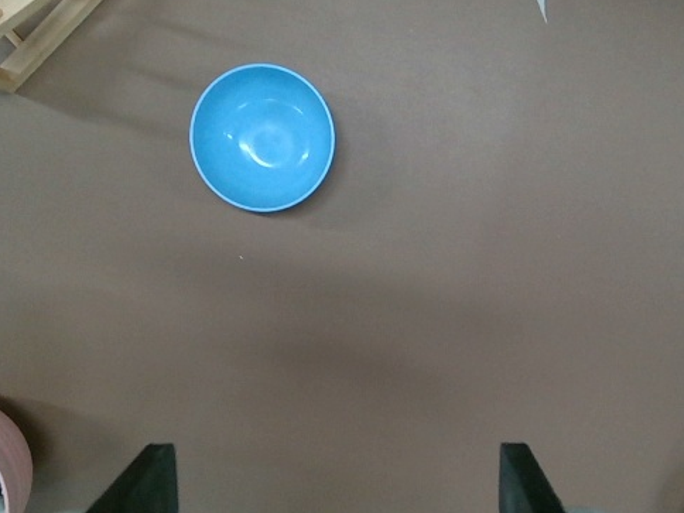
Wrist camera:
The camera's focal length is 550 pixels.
How far does point (471, 427) lie from the point of view of this shot (cm)? Number only.
Answer:
58.7
Camera-to-point (505, 19) range (cm)? Number only.
Answer:
52.3
For this image, determine the depth of point (260, 264). Use cm. Number only.
Answer:
57.8
Need depth of point (534, 267) from the camera. Use cm. Number only.
Answer:
55.7
How far is point (553, 65) to point (222, 284) (cm)? Number only.
Answer:
40.3
Report the depth value at point (222, 284). Use cm. Number only.
Answer:
58.4
How far does point (60, 375) lie from the point of view of this shot (cm)? Number only.
Answer:
61.3
